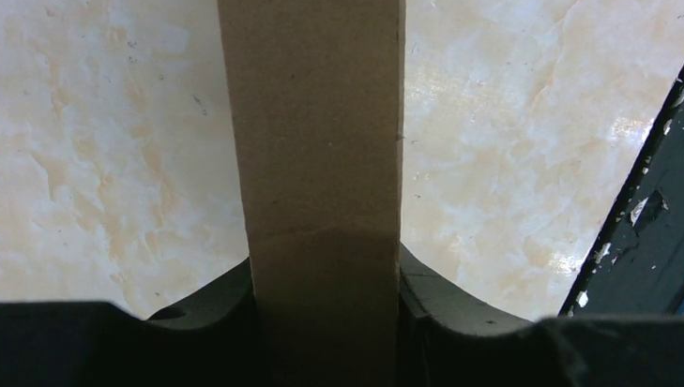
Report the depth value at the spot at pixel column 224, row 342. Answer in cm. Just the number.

6.6

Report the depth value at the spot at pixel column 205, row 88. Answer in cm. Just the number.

19.8

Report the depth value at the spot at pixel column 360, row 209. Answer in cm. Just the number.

8.3

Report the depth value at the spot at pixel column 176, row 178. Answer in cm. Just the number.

21.5

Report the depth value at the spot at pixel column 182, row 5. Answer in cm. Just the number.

18.3

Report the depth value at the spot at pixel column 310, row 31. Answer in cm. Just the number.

7.0

